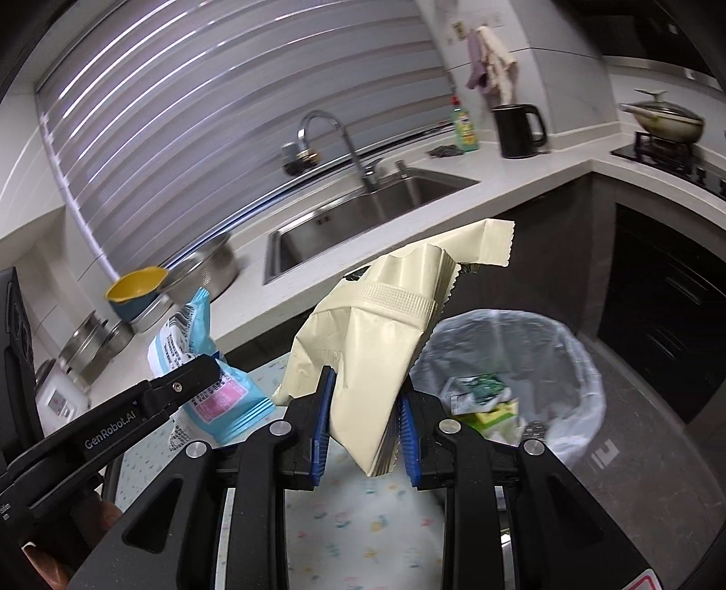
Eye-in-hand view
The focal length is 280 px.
[request] Is the surface at <329, 264> at a shallower depth than the surface at <432, 255>?
[reply] no
[request] Need depth of the surface at <249, 293> from the camera.
[reply] ~596mm
[request] I need to know which of the surface at <336, 415> and the surface at <150, 227> is farther from the camera.
[reply] the surface at <150, 227>
[request] the depth at the surface at <365, 294>?
[reply] ~106mm
[request] Range to the surface at <444, 266>?
[reply] ~105mm
[request] What's the as-the-crow-flies distance from the surface at <150, 227> to the surface at <249, 293>?
[reply] ~699mm
